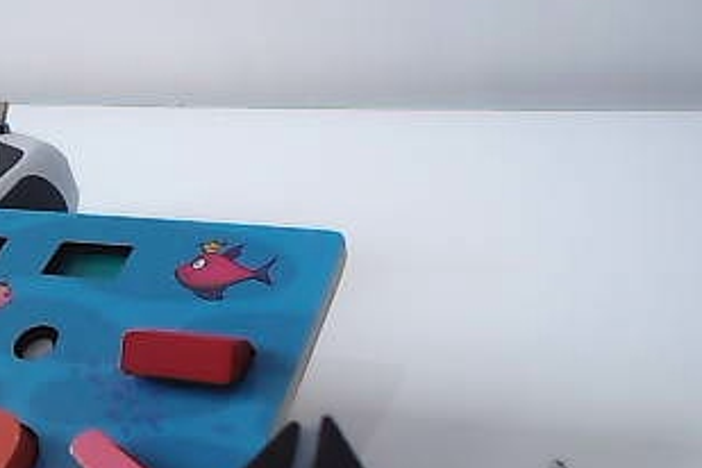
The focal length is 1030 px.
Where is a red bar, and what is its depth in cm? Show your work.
Pixel: (157, 353)
Opposite edges: (124, 351), (248, 363)
Apparent size = sqrt((248 - 124)**2 + (363 - 351)**2) = 125 px
True size ~ 3.3 cm
Depth = focal length * true size / apparent size = 1030 * 3.3 / 125 = 27.2 cm
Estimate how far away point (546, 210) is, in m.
0.438
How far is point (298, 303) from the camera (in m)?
0.284
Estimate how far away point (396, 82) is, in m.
0.585
